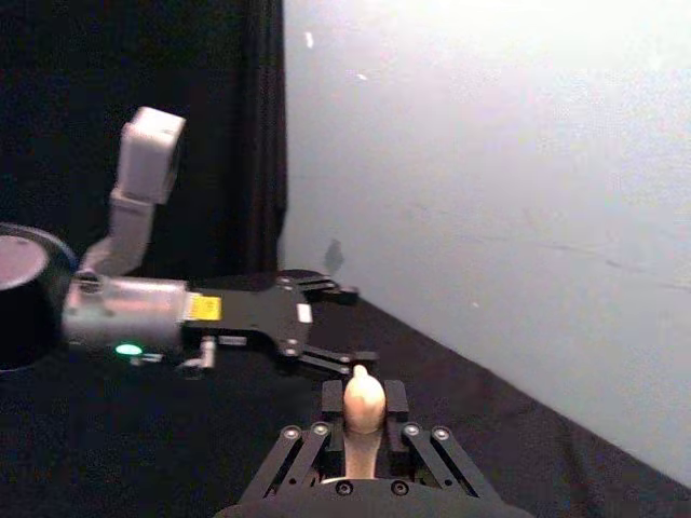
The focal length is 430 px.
Question: Depth check: is the spot at (278, 261) in front of the spot at (369, 498) from the camera's point of view?
Answer: no

Question: Estimate the distance from the camera to the spot at (490, 203). Use millimetres. No need to be exact.
Answer: 526 millimetres

Question: Where along the depth axis is the spot at (141, 394), counting from the camera? Use millimetres. No need to be exact.
Answer: 443 millimetres

Question: i need the depth for the spot at (622, 481)
Use millimetres. No need to be exact.
Answer: 369 millimetres

Question: What is the Euclidean distance between the spot at (690, 132) and the spot at (141, 394)? Use millimetres. No need to be exact.
Answer: 568 millimetres

Question: Now find how far the spot at (369, 498) is from the spot at (278, 261). Use millimetres. No need to be exact.
Answer: 947 millimetres

Question: How far off is the spot at (664, 52) from whoever took this picture? Use millimetres. No need to be exact.
Answer: 363 millimetres

